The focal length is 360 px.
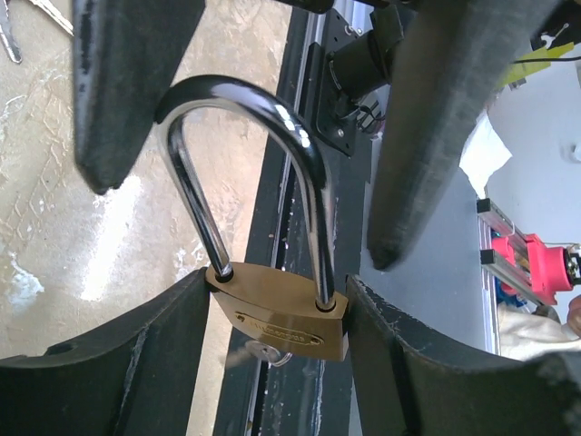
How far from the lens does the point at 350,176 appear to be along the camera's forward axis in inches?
16.76

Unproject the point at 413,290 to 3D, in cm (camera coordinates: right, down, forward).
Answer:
(16.1, 9.5, 48.6)

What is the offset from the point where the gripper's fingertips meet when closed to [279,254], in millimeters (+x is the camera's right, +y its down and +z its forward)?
(-8, 7, 183)

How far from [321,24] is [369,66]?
0.105 meters

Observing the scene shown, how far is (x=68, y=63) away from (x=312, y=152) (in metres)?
0.232

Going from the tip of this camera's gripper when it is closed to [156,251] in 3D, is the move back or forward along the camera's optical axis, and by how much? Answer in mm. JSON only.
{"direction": "forward", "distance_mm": 100}

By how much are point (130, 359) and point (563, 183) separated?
2550 millimetres

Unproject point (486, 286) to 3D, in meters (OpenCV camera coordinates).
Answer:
(0.377, 0.130, 0.697)

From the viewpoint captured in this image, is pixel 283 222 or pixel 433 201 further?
pixel 283 222

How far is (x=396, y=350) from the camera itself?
0.239 feet

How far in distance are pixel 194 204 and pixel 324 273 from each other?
1.75 inches

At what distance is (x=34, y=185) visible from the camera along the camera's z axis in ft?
0.665

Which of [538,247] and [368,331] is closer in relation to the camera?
[368,331]

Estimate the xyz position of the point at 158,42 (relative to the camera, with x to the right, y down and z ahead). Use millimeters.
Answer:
(-29, -37, 73)

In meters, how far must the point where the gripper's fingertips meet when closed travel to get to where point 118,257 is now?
0.135

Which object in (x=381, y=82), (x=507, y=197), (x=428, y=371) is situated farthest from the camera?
(x=507, y=197)

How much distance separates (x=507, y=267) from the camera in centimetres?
74.5

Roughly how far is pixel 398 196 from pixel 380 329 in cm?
3.7

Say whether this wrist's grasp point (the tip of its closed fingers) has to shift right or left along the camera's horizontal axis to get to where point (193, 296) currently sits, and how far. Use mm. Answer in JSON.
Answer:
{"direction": "left", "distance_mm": 26}

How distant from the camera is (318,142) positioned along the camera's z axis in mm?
398

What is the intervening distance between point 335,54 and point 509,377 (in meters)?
0.444

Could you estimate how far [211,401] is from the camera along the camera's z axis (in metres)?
0.256

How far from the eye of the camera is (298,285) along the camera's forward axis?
13.2 cm

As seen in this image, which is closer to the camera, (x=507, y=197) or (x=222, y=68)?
(x=222, y=68)

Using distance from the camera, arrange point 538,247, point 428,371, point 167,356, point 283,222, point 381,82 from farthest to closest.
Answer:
point 538,247 > point 381,82 > point 283,222 > point 167,356 > point 428,371

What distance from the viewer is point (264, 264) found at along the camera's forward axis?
31.7 cm

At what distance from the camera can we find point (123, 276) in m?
0.229
